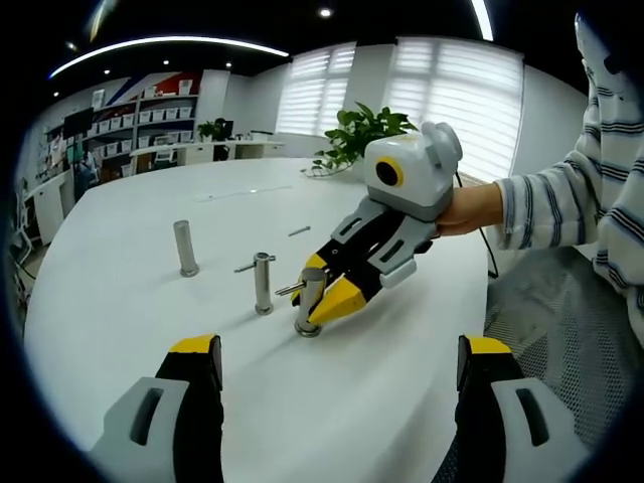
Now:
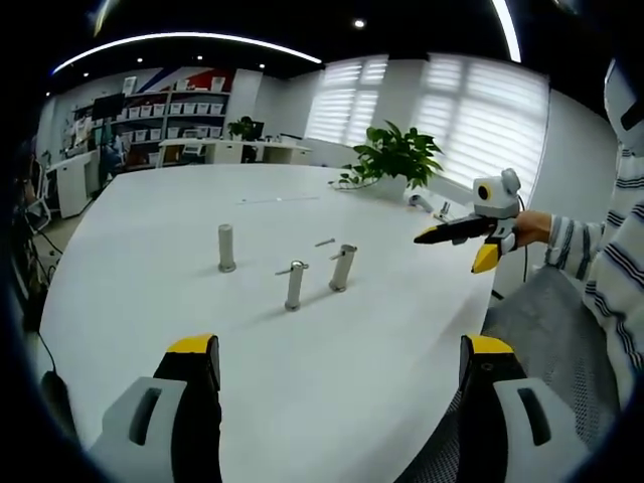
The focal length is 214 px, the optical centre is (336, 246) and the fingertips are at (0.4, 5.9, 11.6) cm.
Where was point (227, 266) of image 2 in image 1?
[189, 269]
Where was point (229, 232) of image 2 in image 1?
[186, 229]
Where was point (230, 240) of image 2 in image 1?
[187, 238]
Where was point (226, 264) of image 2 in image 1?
[188, 267]
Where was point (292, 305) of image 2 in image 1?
[263, 307]
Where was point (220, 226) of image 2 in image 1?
[176, 223]
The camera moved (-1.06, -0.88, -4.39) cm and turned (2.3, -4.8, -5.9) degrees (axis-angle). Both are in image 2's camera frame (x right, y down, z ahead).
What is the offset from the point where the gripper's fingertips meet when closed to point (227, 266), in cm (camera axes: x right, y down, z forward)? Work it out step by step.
In image 1: (189, 269)
Lens distortion: too large to triangulate
Depth ~ 27.0 cm
Right of the camera ~ -15.2 cm
Down from the camera ~ 2.8 cm
From the fingertips = (right, down, depth) - fingertips = (-15.2, 2.8, 27.0) - (0.4, 5.9, 11.6) = (-15.6, -3.1, 15.4) cm
Would closing now pinch that exact spot? no
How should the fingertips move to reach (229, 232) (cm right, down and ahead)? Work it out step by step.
In image 1: (186, 229)
Lens distortion: too large to triangulate
Depth ~ 25.2 cm
Right of the camera ~ -13.8 cm
Down from the camera ~ -1.7 cm
From the fingertips = (right, down, depth) - fingertips = (-13.8, -1.7, 25.2) - (0.4, 5.9, 11.6) = (-14.2, -7.6, 13.6) cm
Would closing now pinch that exact spot? no
